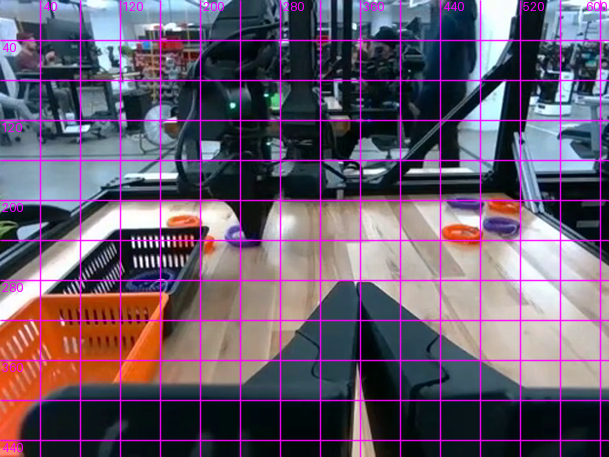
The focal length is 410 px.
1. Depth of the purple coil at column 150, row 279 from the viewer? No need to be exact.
19 in
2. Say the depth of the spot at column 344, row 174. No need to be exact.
31 in
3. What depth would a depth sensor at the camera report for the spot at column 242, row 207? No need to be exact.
20 in
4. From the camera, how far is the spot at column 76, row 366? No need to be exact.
14 in
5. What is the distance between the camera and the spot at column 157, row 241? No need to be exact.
19 in
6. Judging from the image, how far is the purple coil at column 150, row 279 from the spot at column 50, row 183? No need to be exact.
116 in
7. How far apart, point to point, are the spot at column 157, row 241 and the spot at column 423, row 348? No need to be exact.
18 in
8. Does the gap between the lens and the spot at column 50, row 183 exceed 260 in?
No
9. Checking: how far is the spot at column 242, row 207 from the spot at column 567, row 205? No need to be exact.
26 in
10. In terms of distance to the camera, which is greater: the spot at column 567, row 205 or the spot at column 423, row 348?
The spot at column 567, row 205
